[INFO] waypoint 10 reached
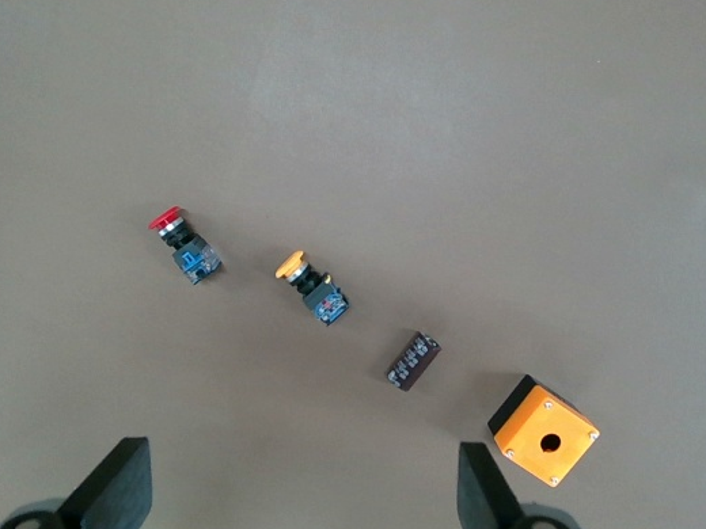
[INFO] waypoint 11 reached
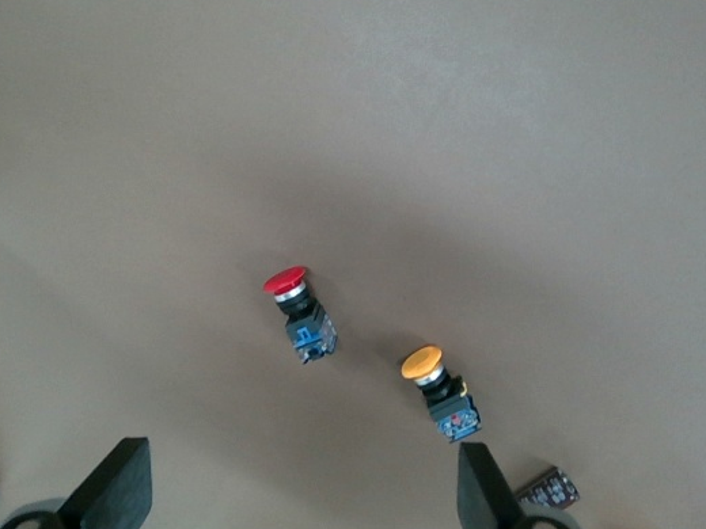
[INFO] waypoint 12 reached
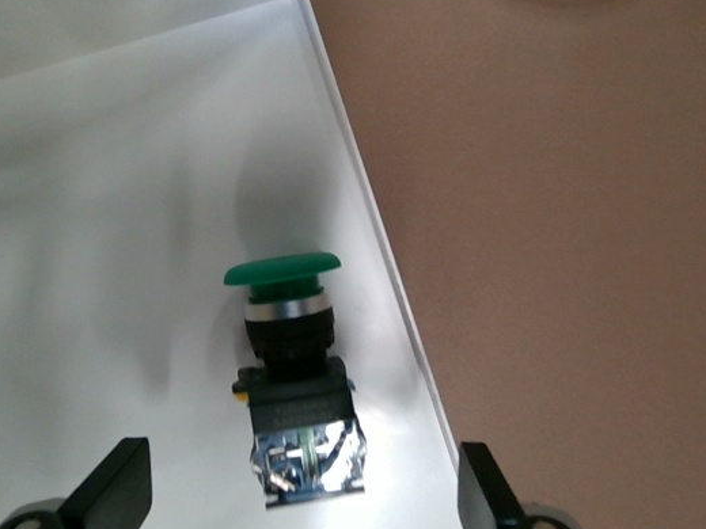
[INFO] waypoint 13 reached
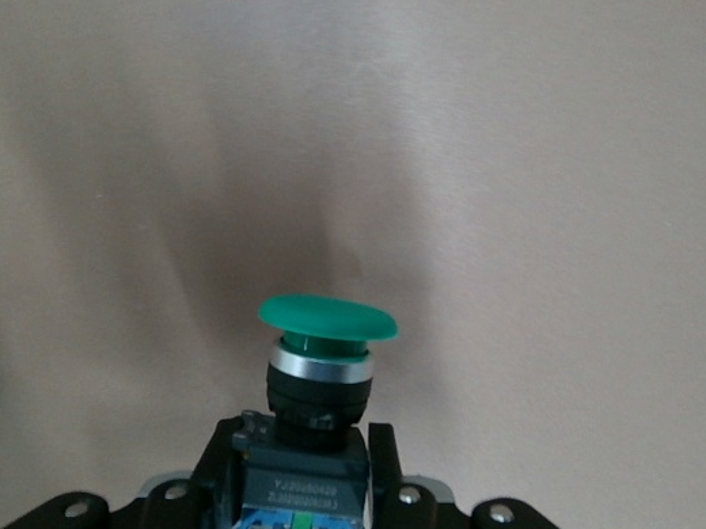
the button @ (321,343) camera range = 6 inches.
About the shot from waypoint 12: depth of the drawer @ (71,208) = 8 inches.
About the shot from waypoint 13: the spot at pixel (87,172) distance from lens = 7 inches.
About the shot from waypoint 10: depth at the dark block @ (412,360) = 22 inches.
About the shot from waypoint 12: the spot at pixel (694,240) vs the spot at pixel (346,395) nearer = The spot at pixel (346,395).
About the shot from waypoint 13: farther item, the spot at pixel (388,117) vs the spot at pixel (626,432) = The spot at pixel (626,432).
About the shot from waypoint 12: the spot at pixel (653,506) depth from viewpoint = 11 inches.
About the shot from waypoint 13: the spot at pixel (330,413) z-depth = 5 inches.
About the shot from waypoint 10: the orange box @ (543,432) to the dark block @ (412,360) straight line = 6 inches.
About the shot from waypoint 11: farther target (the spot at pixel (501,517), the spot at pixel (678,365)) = The spot at pixel (678,365).
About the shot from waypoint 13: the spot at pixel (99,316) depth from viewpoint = 7 inches.
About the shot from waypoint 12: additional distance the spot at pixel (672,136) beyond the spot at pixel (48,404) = 4 inches.
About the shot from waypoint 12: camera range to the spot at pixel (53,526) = 4 inches.
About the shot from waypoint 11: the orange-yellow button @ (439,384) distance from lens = 18 inches.
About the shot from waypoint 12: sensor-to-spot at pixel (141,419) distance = 8 inches.
